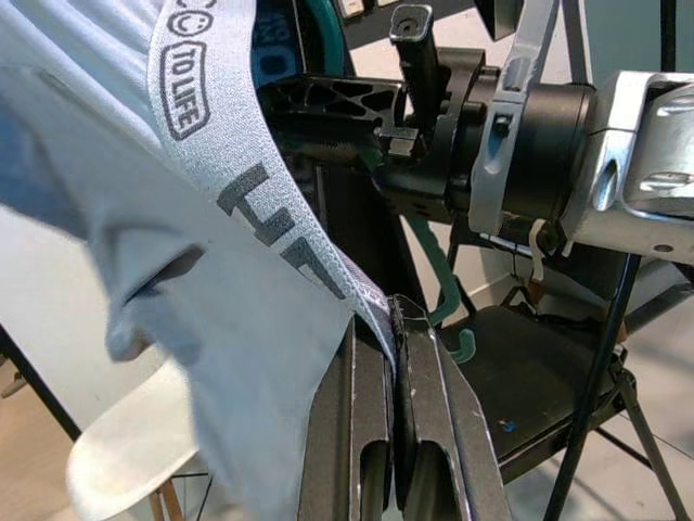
[INFO] pixel (238,114) depth from viewpoint: 9.7 cm.
[INFO] pixel (238,114) to pixel (436,104) straight line: 9.4 cm.
[INFO] depth at pixel (657,124): 14.3 cm.
[INFO] 3D distance between pixel (438,177) and pixel (632,150): 6.4 cm.
